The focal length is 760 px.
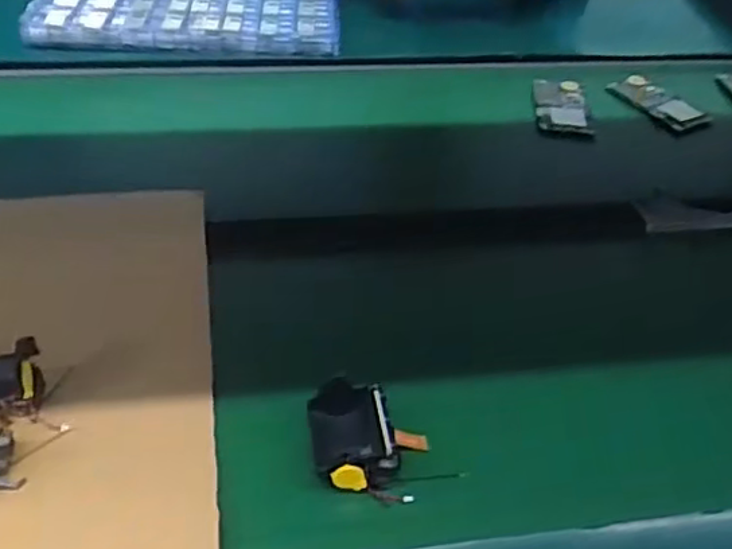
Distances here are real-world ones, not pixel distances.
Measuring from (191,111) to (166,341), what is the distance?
0.403 m

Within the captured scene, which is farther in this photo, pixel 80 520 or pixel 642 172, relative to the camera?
pixel 642 172

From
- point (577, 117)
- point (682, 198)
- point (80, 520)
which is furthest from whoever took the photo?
point (577, 117)

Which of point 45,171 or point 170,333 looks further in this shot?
point 45,171

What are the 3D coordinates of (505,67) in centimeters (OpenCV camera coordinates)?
(18.3, -27.2, 99.7)

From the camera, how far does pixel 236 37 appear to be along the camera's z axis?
95.1 cm

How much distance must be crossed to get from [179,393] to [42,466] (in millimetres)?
100

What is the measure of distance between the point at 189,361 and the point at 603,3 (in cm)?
125.7

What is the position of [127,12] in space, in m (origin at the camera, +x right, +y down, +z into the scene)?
(-0.306, -0.335, 0.971)

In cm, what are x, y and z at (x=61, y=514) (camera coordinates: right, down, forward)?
(-18.6, 14.7, 46.8)

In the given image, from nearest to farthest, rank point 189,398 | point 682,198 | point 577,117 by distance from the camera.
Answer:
point 189,398
point 682,198
point 577,117

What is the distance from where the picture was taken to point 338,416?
1.749 ft

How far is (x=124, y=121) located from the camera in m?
0.876

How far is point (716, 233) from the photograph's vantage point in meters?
0.754

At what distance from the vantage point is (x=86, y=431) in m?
0.518

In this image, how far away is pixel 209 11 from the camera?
3.263 feet

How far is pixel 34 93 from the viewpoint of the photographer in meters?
0.848

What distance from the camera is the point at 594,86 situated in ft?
3.237

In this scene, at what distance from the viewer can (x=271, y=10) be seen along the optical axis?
3.324 feet

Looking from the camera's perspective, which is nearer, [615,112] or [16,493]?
[16,493]

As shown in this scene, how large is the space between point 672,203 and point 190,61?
578 mm

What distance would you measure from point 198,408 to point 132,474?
0.215ft

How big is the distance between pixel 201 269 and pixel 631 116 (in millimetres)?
579
